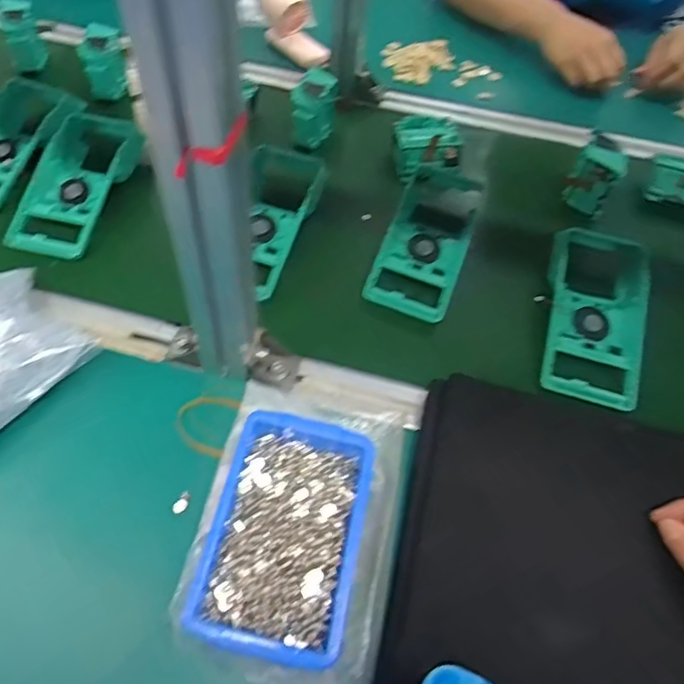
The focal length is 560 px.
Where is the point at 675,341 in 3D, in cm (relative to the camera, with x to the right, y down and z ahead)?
(44.0, -0.5, 76.5)

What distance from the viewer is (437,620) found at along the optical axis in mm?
419

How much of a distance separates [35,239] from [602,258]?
59.5 centimetres

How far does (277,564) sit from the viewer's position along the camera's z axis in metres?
0.40

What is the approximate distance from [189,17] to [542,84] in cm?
74.7

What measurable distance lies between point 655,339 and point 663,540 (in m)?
0.43

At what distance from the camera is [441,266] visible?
0.57 metres

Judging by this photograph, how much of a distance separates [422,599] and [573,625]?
3.92 inches

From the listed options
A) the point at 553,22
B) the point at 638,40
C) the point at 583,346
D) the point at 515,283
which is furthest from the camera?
the point at 638,40

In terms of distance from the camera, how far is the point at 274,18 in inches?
28.71

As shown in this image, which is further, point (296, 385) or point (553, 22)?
point (553, 22)

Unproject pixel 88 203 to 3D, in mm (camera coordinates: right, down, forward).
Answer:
(-269, -148, 568)

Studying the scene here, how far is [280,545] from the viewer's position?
1.329 feet

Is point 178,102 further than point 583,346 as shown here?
No

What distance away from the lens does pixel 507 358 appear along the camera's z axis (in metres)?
0.58

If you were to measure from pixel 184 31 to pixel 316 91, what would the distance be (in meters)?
0.43

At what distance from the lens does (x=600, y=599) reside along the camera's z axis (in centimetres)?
40.9

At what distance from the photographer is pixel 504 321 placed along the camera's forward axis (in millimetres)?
598

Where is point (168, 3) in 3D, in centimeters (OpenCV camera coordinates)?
(-7.3, -14.1, 21.4)

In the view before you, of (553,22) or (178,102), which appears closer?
(178,102)

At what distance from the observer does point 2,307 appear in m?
0.47

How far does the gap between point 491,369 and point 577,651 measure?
0.845 feet

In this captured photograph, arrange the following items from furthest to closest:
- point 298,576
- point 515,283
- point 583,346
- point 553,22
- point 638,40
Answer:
point 638,40, point 553,22, point 515,283, point 583,346, point 298,576
